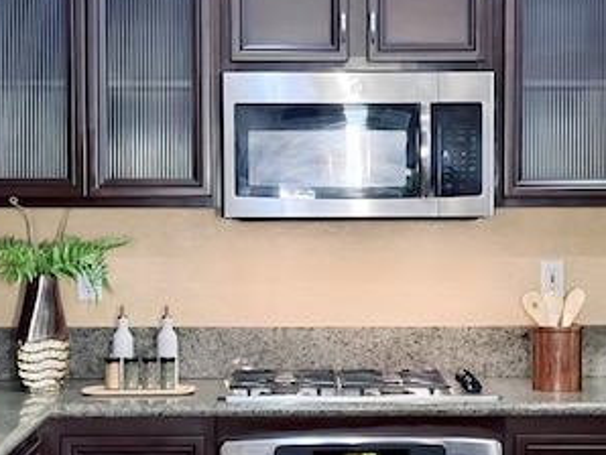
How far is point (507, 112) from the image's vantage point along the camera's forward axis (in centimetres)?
357

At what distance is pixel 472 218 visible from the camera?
3616mm

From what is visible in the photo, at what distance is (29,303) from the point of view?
3628mm

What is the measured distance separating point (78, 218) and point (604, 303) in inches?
65.8

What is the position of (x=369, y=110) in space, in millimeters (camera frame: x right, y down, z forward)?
(187, -329, 3524)

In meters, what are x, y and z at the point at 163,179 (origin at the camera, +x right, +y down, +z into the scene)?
(-0.40, -0.14, 3.59)

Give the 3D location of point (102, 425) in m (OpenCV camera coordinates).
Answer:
(-0.54, 0.53, 3.34)

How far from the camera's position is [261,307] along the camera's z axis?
3933 millimetres

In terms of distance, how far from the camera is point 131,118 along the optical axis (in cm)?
360

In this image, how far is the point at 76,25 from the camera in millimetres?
3578

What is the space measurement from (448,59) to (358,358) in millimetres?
988

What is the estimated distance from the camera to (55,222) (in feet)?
12.8

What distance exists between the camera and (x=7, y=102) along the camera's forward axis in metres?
3.59

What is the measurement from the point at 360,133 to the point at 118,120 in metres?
0.70

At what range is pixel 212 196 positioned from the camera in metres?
3.60

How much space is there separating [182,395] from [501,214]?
1168 millimetres

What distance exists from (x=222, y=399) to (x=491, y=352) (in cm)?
96

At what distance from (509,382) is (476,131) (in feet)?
2.62
